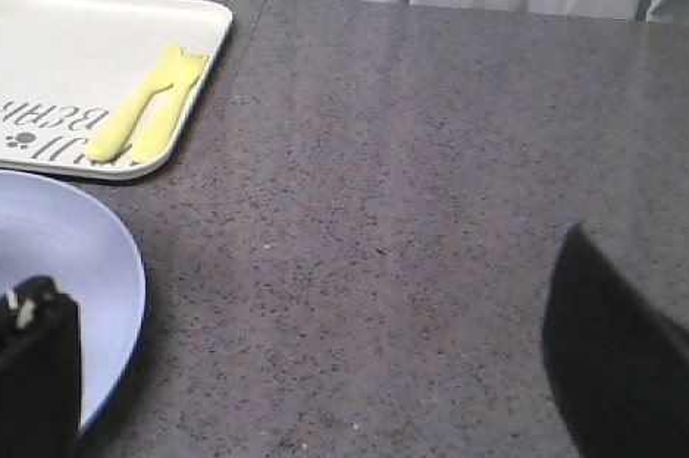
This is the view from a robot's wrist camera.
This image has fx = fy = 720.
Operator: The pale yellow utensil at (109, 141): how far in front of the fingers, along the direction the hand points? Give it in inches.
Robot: 14 in in the pointing direction.
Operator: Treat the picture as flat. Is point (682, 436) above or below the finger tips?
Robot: In the picture, point (682, 436) is below the finger tips.
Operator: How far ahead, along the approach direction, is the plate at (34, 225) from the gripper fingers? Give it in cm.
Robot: About 27 cm, forward only.
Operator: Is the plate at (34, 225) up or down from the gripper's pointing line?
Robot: The gripper should go down.
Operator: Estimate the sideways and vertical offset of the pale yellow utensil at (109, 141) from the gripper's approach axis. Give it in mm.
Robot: You'd move 131 mm left and 115 mm down.
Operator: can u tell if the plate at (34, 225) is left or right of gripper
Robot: Left, as far as I can tell.
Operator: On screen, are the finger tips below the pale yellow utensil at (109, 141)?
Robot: Yes.
